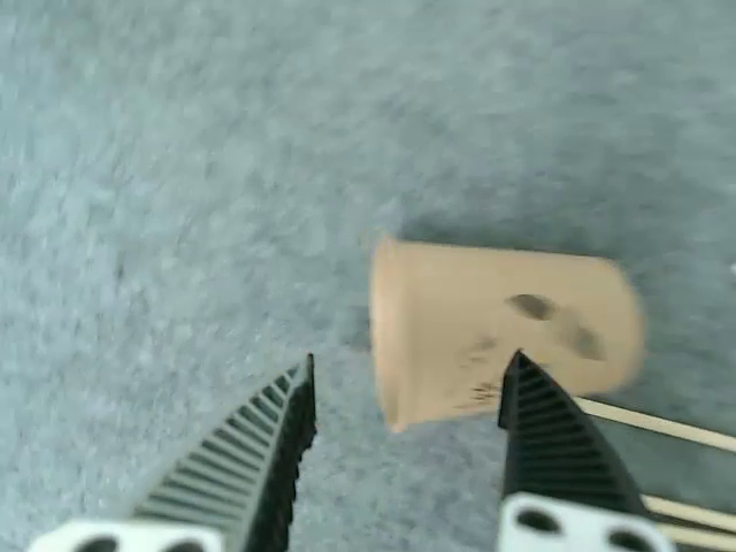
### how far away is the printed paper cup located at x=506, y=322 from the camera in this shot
Maybe 0.151 m.

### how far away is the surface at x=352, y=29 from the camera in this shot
Maybe 0.197 m.

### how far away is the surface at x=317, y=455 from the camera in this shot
Maybe 0.206 m.

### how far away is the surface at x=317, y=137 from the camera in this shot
Maybe 0.196 m.

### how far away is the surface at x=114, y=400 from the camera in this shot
Maybe 0.202 m.

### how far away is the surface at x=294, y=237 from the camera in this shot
Maybe 0.199 m.

